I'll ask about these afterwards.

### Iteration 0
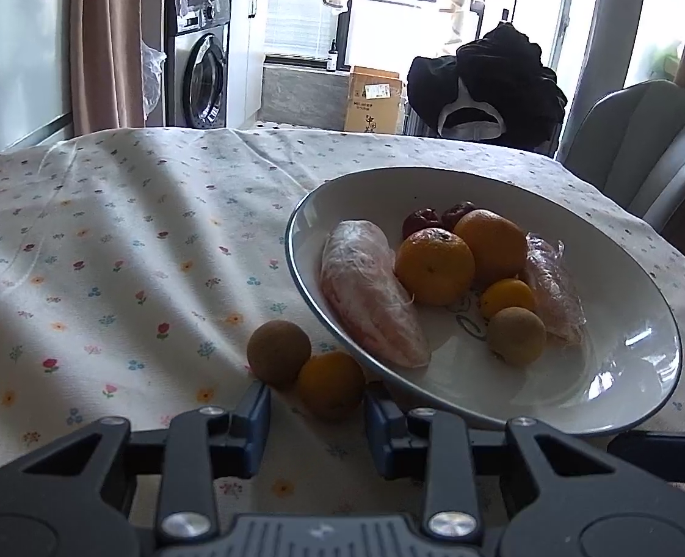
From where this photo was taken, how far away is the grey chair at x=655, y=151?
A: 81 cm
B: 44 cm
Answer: A: 81 cm
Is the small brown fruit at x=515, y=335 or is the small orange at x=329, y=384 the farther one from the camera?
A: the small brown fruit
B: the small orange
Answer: A: the small brown fruit
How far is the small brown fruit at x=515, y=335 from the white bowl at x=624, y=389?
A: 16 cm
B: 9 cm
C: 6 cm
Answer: C: 6 cm

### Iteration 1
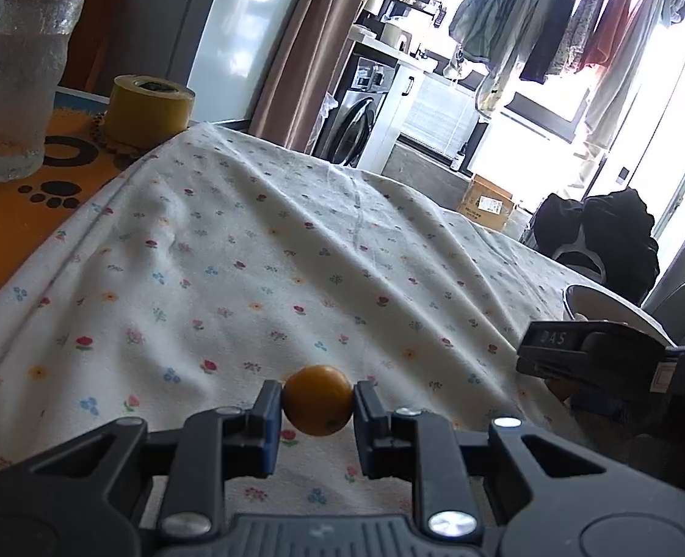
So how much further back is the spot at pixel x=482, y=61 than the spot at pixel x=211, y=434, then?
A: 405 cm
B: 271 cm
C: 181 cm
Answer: C: 181 cm
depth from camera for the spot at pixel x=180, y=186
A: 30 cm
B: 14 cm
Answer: A: 30 cm
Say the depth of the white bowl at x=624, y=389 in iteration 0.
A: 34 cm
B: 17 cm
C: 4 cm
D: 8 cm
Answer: B: 17 cm
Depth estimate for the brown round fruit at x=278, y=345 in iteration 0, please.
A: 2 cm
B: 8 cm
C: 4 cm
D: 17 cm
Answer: D: 17 cm

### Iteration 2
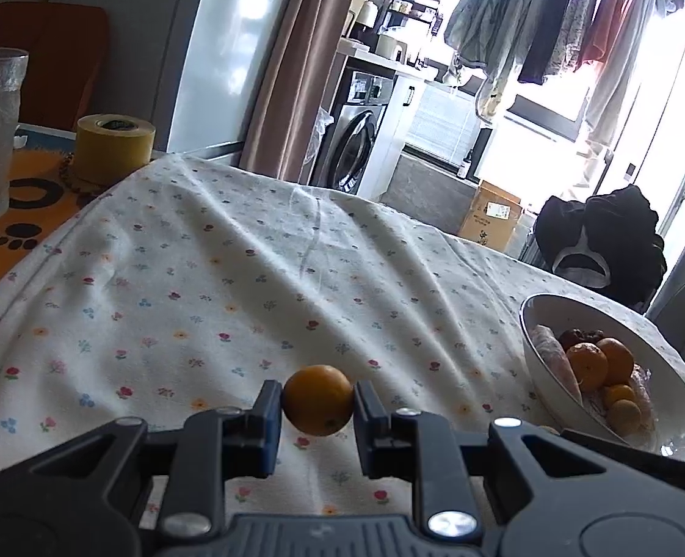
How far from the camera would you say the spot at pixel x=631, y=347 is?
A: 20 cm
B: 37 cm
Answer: B: 37 cm
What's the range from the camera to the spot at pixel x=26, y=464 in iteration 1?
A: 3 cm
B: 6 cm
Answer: B: 6 cm
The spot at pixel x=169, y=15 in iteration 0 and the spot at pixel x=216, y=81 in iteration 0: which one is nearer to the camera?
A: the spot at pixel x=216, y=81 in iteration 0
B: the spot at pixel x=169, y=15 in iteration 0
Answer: B: the spot at pixel x=169, y=15 in iteration 0
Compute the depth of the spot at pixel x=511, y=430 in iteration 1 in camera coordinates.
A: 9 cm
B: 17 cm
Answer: A: 9 cm
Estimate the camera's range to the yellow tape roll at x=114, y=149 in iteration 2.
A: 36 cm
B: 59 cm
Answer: A: 36 cm
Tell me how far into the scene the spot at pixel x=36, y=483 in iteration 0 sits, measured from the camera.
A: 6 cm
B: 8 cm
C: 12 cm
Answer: A: 6 cm
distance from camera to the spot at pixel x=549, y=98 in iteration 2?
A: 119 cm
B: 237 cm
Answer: B: 237 cm
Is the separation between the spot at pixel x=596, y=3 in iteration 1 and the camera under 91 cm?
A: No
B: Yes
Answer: A: No
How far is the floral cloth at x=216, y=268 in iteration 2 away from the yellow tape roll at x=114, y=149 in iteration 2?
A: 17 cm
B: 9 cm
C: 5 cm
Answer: A: 17 cm
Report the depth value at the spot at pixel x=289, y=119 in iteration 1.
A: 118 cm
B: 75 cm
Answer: A: 118 cm
